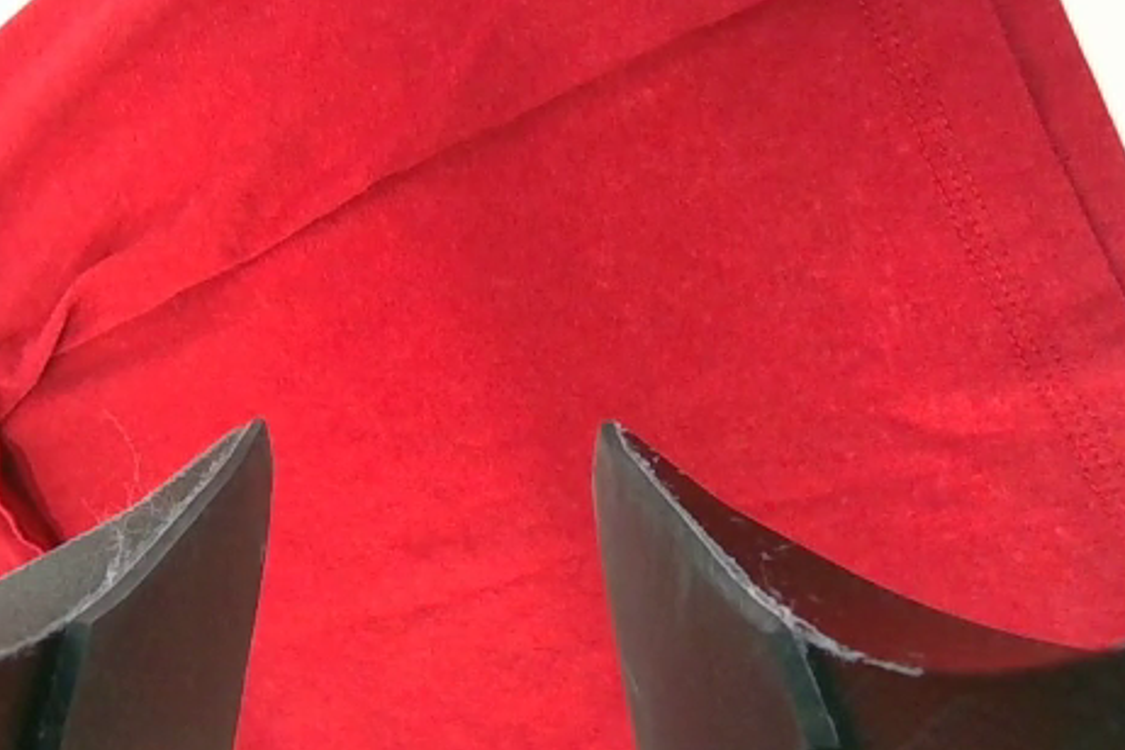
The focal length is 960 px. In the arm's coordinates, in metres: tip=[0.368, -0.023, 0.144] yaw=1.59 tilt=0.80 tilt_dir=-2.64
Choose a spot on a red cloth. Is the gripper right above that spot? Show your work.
Red cloth: at (539, 86)
Spot straight below the gripper: (630, 320)
Error right in the picture ≈ -0.026 m
Error up in the picture ≈ 0.064 m
Picture right, in the arm's axes = (cos(yaw), sin(yaw)) = (cos(1.59), sin(1.59)) = (-0.019, 1.000)
Picture up, in the arm's axes = (-sin(yaw), cos(yaw)) = (-1.000, -0.019)
Move = error right * picture right + error up * picture up = -0.026 * (-0.019, 1.000) + 0.064 * (-1.000, -0.019) = (-0.064, -0.027) m
New position = tip + move = (0.368, -0.023) + (-0.064, -0.027) = (0.304, -0.050) m
Length of the move = sqrt((-0.064)^2 + (-0.027)^2) = 0.069 m
Lined up (within 0.02 m)? 0.069 >= 0.02, so no
